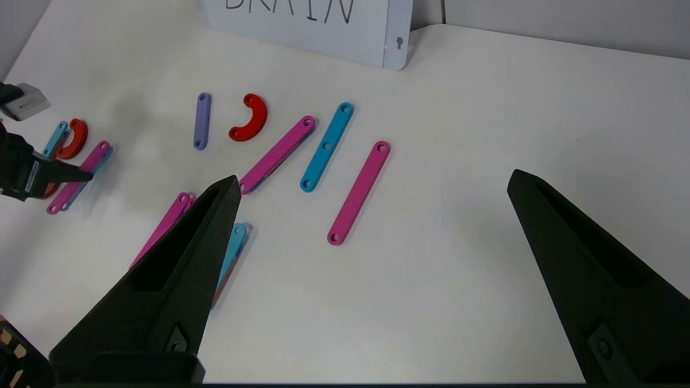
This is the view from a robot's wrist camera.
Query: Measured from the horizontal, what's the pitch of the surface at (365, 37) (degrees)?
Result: 52 deg
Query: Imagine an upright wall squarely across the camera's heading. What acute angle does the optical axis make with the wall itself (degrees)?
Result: 25 deg
